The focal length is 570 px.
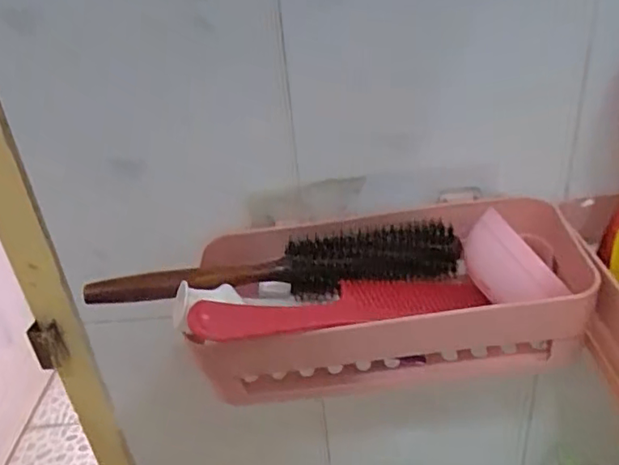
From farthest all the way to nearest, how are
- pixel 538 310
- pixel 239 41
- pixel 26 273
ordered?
pixel 26 273
pixel 239 41
pixel 538 310

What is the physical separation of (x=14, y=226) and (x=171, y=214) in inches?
4.93

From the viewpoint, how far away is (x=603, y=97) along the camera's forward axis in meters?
0.425

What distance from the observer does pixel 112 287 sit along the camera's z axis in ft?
1.200

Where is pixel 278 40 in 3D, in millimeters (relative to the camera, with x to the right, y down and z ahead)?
(-20, -122, 366)

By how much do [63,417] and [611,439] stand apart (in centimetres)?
167.8

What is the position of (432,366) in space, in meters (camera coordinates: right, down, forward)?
(0.084, 0.091, 0.392)

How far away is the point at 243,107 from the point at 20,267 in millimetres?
235

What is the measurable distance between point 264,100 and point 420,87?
12.6cm

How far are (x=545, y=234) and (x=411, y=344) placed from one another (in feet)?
0.485

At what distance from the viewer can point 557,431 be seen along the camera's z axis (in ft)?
1.782

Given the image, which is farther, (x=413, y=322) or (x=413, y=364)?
(x=413, y=364)

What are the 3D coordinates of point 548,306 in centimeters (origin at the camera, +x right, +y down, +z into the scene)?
(14.0, 4.3, 33.6)

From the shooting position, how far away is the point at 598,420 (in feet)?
1.711

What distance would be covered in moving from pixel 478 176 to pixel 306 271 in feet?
0.565

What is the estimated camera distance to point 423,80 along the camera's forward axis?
12.65 inches

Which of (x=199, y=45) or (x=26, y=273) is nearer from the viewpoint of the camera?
(x=199, y=45)

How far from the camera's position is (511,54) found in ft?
0.909

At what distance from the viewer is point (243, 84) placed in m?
0.408

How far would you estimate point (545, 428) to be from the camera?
0.541m

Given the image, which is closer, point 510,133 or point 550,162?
point 510,133

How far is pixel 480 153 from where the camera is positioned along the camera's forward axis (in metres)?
0.433

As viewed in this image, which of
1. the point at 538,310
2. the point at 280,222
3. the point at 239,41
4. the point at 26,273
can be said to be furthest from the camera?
the point at 26,273
